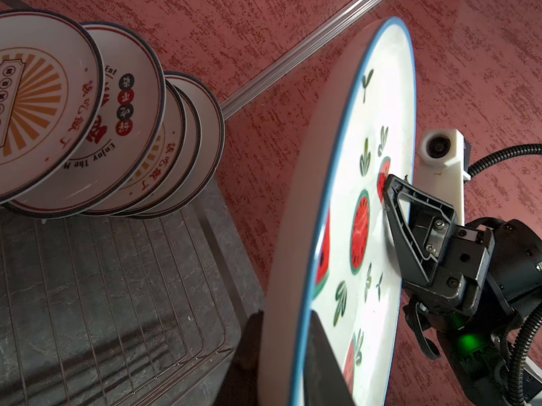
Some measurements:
As the gripper's camera sees it, which way, up or down, to aim at the cream plate @ (17,82)? Answer in a sentence.
That's a move up.
How distant is the rack @ (72,319) from the gripper fingertips? Tell me briefly.
31.8cm, roughly.
Is it a move to the right to line the TCP up with the cream plate @ (17,82)? Write 1 for yes and 0 for no.
0
